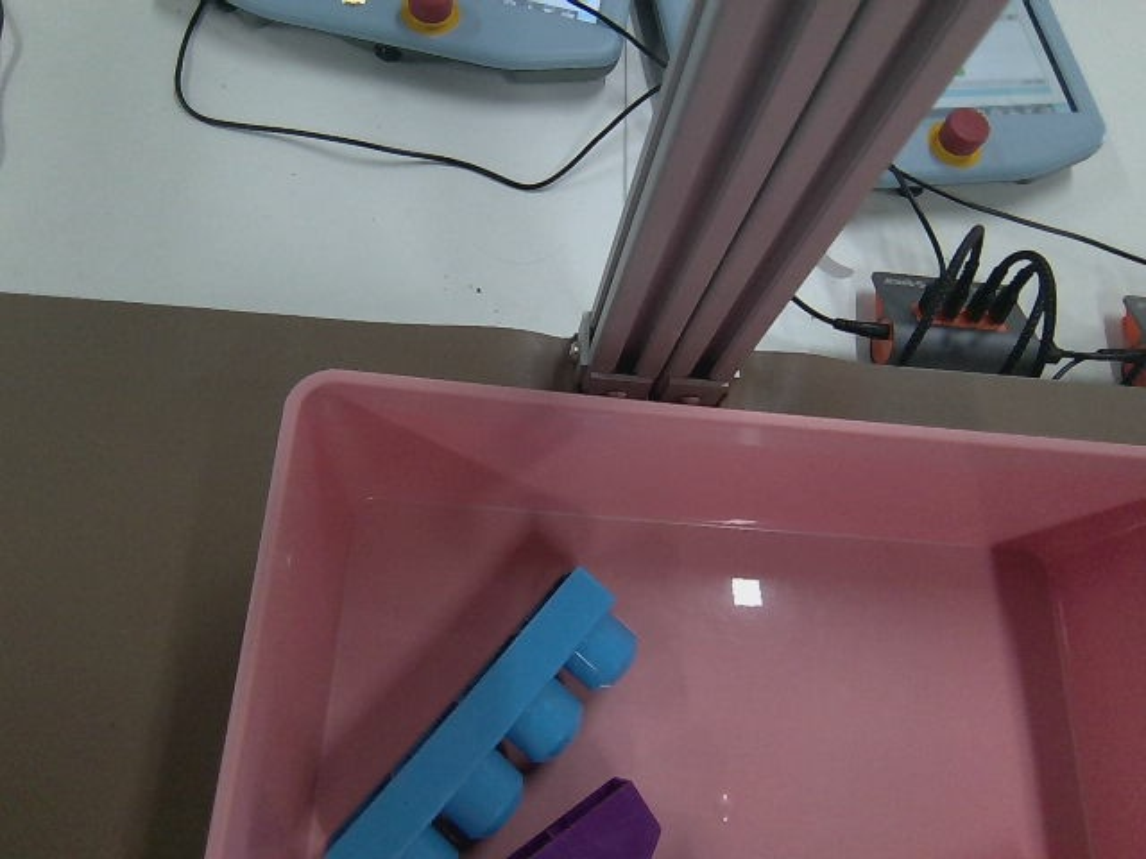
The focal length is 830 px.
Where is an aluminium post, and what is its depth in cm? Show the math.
Position in the image: (772, 195)
Opposite edges: (656, 95), (840, 228)
Apparent span = √((840 − 656)² + (228 − 95)²) = 227 px
Physical span ≈ 6.8 cm
Depth = focal length × physical span ÷ apparent span = 830 × 6.8 ÷ 227 = 24.9 cm
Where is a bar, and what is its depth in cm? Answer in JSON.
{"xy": [500, 716], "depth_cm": 28.4}
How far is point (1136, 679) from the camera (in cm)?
31.7
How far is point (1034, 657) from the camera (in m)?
0.352
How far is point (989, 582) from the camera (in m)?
0.362
